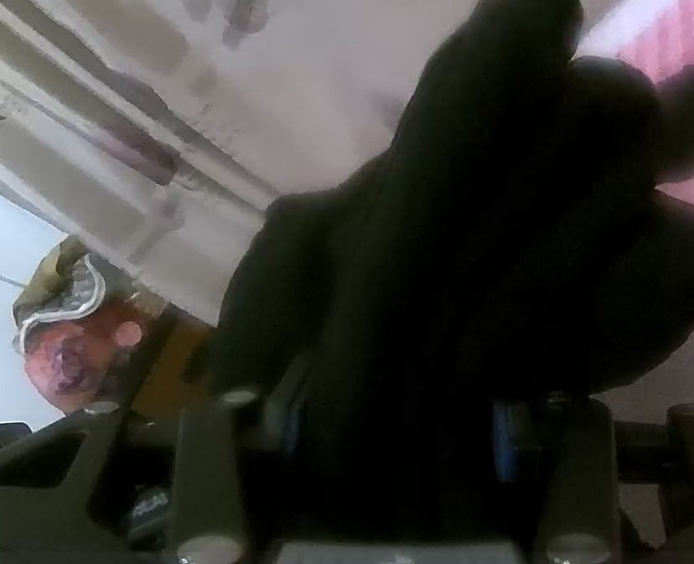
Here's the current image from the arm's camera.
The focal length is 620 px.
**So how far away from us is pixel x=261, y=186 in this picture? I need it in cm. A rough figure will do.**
The z-distance from the camera to pixel x=261, y=186 is 87 centimetres.

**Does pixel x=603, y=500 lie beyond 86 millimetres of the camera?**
Nope

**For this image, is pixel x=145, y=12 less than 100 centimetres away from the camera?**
Yep

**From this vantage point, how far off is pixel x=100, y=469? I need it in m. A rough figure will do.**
Pixel x=100, y=469 appears at a camera distance of 0.07 metres.

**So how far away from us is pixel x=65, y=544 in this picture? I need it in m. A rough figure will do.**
From where the picture was taken, pixel x=65, y=544 is about 0.06 metres away.

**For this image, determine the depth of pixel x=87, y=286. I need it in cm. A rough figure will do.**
Relative to the camera, pixel x=87, y=286 sits at a depth of 122 centimetres.

